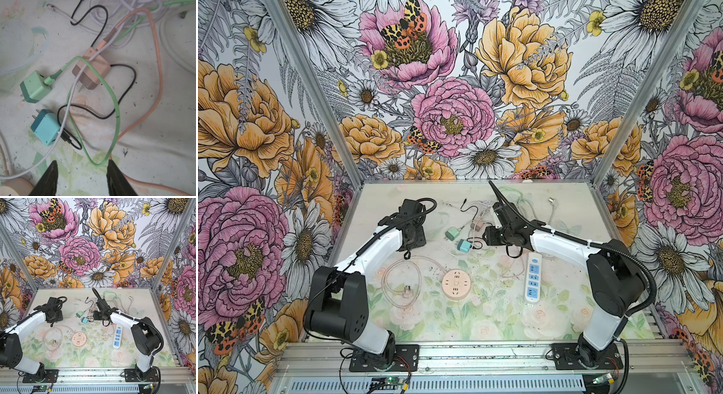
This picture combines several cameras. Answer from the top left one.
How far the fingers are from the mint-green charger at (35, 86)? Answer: Something like 15.0 centimeters.
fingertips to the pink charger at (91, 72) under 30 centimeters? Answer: yes
